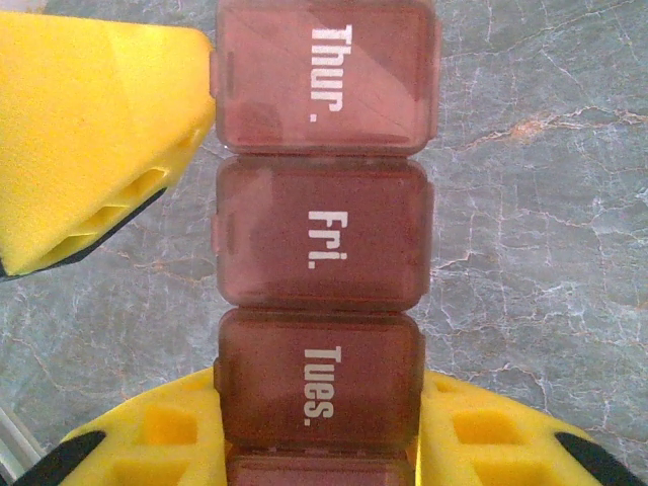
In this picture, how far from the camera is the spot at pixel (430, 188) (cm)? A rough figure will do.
around 7 centimeters
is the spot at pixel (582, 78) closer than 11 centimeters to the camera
no
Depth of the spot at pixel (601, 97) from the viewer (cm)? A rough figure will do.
around 20 centimeters
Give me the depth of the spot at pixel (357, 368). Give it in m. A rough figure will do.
around 0.07 meters
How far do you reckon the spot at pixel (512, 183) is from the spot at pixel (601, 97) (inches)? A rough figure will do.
around 2 inches
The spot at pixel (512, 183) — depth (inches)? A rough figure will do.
around 8 inches
